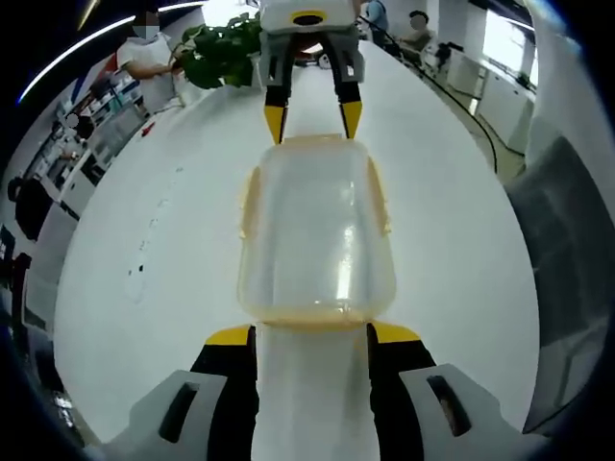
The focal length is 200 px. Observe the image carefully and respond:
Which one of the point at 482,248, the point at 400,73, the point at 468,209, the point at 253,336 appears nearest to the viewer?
the point at 253,336

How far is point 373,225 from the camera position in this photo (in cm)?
21.3

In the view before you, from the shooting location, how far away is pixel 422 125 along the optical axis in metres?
0.317

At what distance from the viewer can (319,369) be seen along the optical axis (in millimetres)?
153

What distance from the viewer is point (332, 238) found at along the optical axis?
0.209 m

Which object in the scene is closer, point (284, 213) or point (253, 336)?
point (253, 336)

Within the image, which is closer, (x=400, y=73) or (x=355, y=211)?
(x=355, y=211)

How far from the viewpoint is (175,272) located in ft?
0.713

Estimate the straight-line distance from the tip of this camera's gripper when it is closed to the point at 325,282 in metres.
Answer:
0.067

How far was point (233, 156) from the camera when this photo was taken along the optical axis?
0.318 m

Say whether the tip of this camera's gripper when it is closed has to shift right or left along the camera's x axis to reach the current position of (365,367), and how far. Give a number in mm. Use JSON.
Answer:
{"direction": "right", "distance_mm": 50}

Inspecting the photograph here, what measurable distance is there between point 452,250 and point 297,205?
0.619 ft

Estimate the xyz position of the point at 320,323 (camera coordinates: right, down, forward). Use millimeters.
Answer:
(7, 84, 173)

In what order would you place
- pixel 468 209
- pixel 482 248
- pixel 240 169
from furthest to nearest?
pixel 240 169, pixel 468 209, pixel 482 248

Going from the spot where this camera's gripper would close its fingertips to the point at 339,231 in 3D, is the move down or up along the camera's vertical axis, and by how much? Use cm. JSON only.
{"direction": "up", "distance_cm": 5.0}

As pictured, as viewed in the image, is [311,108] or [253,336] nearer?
[253,336]

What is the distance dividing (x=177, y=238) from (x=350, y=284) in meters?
0.238

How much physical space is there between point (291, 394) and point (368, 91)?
23.00 inches

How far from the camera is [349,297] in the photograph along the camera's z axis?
18.1 centimetres

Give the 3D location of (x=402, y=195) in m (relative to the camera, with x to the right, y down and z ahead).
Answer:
(0.113, -0.045, 0.237)

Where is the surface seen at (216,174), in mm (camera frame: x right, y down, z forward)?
(-157, -93, 299)

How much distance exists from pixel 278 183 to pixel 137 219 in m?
0.292

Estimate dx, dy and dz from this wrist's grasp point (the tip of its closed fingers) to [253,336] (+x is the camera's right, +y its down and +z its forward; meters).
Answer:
(-0.028, 0.004, -0.032)

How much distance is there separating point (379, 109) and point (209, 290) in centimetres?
43.3

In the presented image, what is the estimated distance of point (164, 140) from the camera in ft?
1.410

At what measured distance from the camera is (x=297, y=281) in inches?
7.62

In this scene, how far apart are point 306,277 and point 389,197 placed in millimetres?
140
